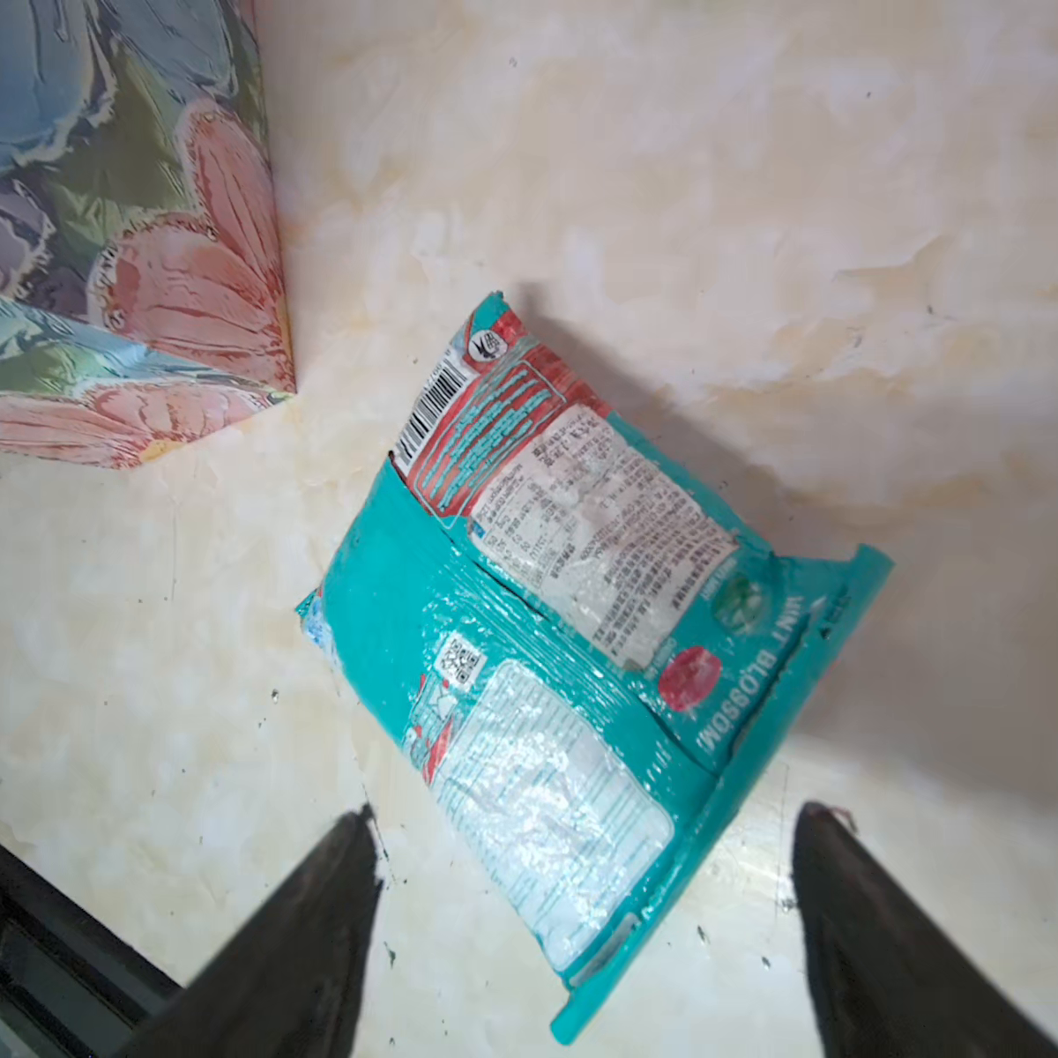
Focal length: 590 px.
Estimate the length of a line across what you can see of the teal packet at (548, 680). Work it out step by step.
Physical size ≈ 13.3 cm
Endpoints: (343, 541), (738, 809)
Apparent size = sqrt((738 - 343)^2 + (809 - 541)^2) = 477 px
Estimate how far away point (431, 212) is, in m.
0.222
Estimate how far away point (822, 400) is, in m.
0.163
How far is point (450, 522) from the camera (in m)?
0.163
